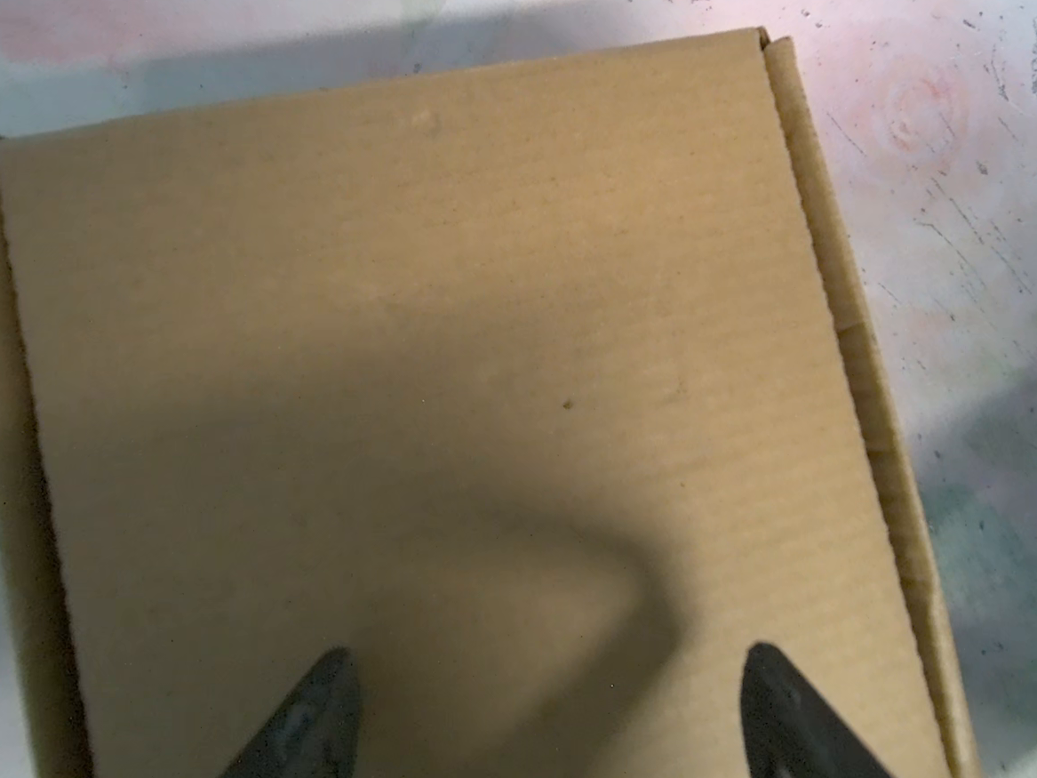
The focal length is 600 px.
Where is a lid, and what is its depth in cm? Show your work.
Position in the image: (456, 346)
Opposite edges: (0, 541), (893, 416)
Size in pixels = sqrt((893 - 0)**2 + (541 - 416)**2) = 902 px
True size ~ 15.7 cm
Depth = focal length * true size / size in pixels = 600 * 15.7 / 902 = 10.4 cm
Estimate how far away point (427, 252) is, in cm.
10.8
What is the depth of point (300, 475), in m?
0.098
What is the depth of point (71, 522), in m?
0.091
